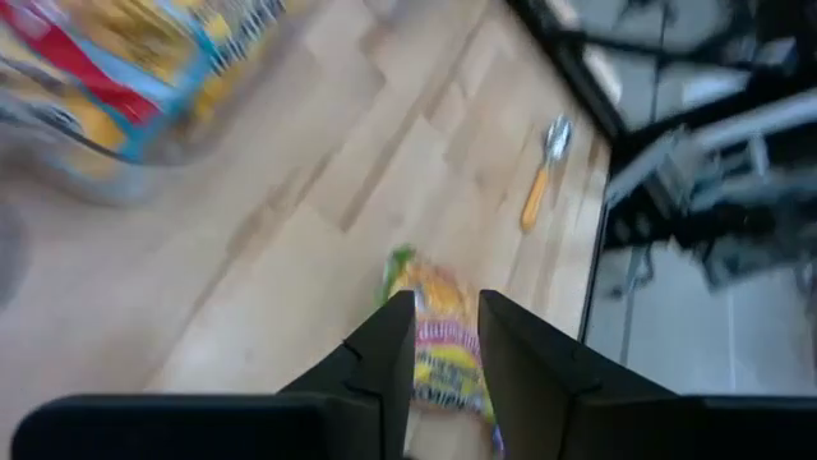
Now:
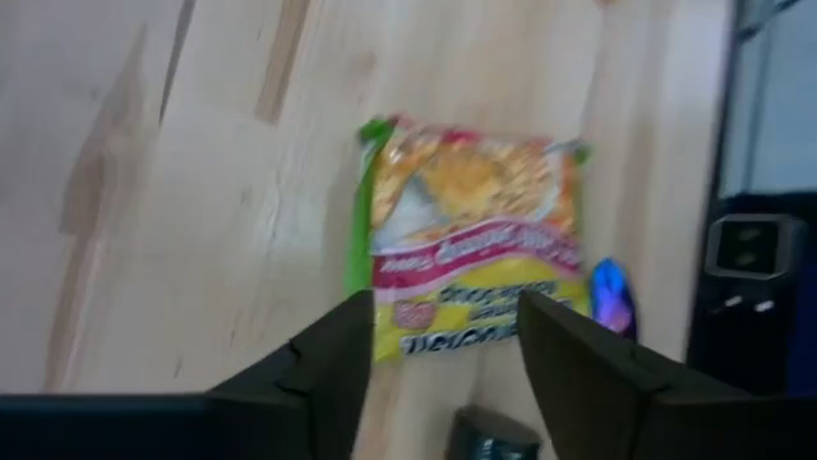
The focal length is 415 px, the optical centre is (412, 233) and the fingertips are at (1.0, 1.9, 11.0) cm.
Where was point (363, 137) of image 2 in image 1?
[394, 256]
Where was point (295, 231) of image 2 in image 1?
[341, 300]
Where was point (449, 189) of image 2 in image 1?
[435, 297]
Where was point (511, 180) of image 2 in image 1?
[465, 305]
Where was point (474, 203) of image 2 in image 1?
[445, 309]
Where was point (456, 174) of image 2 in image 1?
[439, 291]
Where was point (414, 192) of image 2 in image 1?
[416, 293]
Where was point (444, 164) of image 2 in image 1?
[434, 284]
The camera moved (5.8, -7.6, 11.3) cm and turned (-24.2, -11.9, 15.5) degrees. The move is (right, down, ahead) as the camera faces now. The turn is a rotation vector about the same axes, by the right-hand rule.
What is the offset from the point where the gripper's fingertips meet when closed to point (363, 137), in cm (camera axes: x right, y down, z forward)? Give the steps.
In image 1: (394, 256)
Lens distortion: small
With the camera's turn undone = (394, 256) rotated by (24.2, 11.9, -15.5) degrees = (465, 66)
Parallax in x = 465 - 363 = 102 px
Pixels from centre = 465 - 412 = 53 px
Depth = (focal length * move right - pixels from centre * move ahead) / parallax = (415 * 5.8 - 53 * 11.3) / 102 = (2407 - 598.9) / 102 = 1808.1 / 102 = 17.7 cm
Right of the camera = (x - centre x) * depth / focal length = (363 - 412) * 17.7 / 415 = -2.1 cm
Down from the camera = (y - centre y) * depth / focal length = (137 - 233) * 17.7 / 415 = -4.1 cm
Offset = (right, down, depth) - fingertips = (-2.1, -4.1, 17.7) - (1.0, 1.9, 11.0) = (-3.1, -6.0, 6.7) cm
Is that point where the fingertips would close? no
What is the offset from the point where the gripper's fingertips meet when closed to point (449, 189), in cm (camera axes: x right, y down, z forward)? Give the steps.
In image 1: (435, 297)
Lens distortion: small
With the camera's turn undone = (435, 297) rotated by (24.2, 11.9, -15.5) degrees = (519, 97)
Parallax in y = 97 - 189 = -92 px
Pixels from centre = 97 - 233 = -136 px
Depth = (focal length * move down - pixels from centre * move ahead) / parallax = (415 * (-7.6) - (-136) * 11.3) / (-92) = (-3154 - (-1536.8)) / (-92) = -1617.2 / (-92) = 17.6 cm
Right of the camera = (x - centre x) * depth / focal length = (449 - 412) * 17.6 / 415 = 1.6 cm
Down from the camera = (y - centre y) * depth / focal length = (189 - 233) * 17.6 / 415 = -1.9 cm
Offset = (right, down, depth) - fingertips = (1.6, -1.9, 17.6) - (1.0, 1.9, 11.0) = (0.6, -3.8, 6.6) cm
Is that point where the fingertips would close? no
